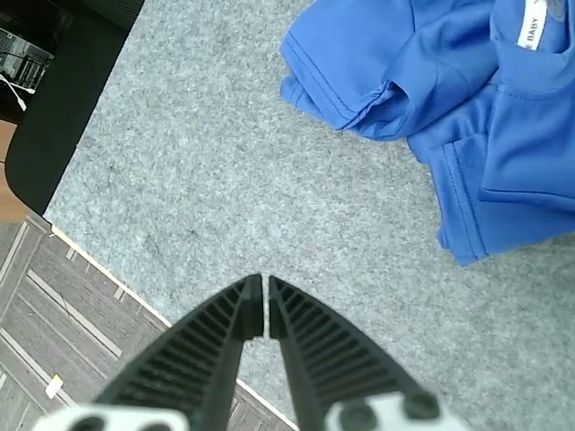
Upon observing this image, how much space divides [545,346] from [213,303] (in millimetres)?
230

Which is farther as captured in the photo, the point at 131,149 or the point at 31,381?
the point at 31,381

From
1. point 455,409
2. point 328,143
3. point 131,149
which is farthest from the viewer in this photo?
point 131,149

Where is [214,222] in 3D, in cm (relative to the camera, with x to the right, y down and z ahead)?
(-6.0, 0.5, 33.8)

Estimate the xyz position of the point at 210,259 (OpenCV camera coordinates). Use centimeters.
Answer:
(-6.3, 3.6, 33.6)

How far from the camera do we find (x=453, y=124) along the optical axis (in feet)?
0.854

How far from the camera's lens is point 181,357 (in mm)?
93

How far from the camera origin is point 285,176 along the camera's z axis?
0.318 meters

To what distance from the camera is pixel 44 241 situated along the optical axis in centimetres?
131.6

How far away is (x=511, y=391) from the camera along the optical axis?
0.253 meters

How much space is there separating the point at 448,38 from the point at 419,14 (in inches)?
1.55

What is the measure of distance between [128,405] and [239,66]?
30.6 centimetres

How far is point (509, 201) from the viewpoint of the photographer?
22.7 cm

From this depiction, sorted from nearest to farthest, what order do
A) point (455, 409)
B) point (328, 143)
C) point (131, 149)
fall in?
point (455, 409) → point (328, 143) → point (131, 149)

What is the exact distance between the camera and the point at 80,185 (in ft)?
1.281

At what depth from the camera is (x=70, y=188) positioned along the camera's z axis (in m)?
0.395

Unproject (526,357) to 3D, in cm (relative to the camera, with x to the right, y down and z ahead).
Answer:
(14.9, 8.8, 25.2)

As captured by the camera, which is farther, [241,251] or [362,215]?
[241,251]

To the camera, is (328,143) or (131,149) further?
(131,149)

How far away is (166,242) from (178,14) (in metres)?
0.203

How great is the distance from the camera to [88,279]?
124.5 centimetres

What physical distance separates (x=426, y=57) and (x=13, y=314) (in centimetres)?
152.5

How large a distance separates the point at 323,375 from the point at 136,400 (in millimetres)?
39
